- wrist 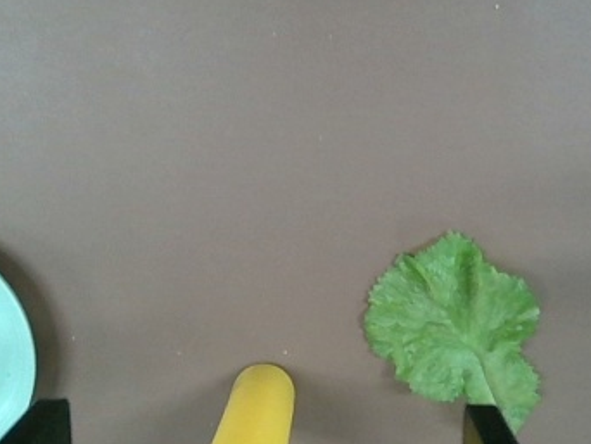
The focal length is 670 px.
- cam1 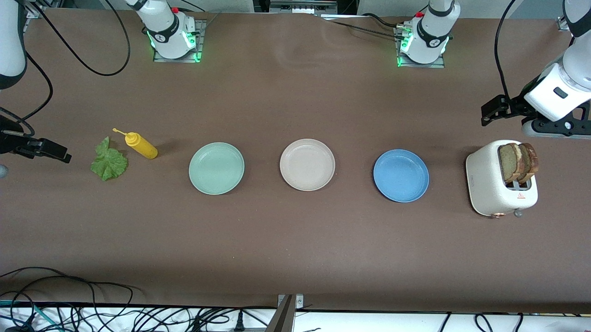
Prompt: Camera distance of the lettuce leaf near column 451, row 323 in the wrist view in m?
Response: 0.490 meters

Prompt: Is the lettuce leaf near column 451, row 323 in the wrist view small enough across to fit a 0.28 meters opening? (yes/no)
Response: yes

